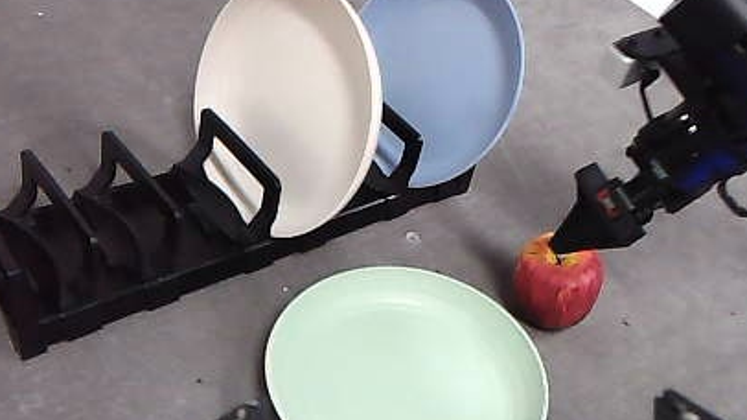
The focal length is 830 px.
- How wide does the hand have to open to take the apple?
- approx. 0.066 m
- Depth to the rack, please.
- approx. 0.583 m
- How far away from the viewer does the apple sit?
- approx. 0.638 m
